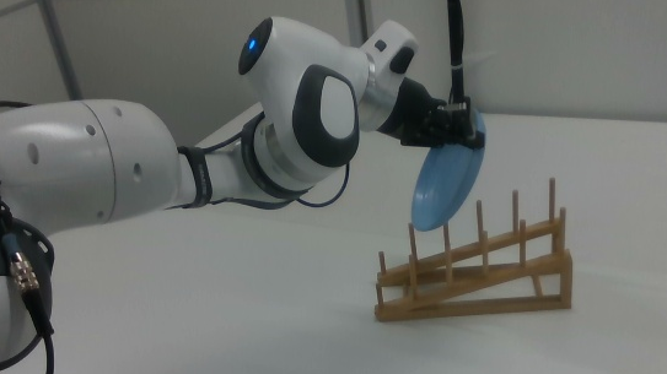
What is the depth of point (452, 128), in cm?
97.3
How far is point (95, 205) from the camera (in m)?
0.629
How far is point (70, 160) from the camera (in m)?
0.602
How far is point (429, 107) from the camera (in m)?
0.922
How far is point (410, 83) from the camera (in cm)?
91.4
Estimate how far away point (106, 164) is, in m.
0.620
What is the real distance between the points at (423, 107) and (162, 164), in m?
0.378
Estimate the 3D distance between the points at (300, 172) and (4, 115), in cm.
31.0
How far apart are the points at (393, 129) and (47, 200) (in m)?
0.454
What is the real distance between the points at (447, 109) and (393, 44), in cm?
11.7
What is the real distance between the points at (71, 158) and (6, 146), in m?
0.048
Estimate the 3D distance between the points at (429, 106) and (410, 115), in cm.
3.0
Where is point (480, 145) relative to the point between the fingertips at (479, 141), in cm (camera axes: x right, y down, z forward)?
0.0, 0.7, -1.2
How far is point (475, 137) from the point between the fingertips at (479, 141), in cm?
2.8
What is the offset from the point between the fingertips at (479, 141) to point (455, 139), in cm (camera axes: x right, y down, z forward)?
-3.7, 0.1, -2.5
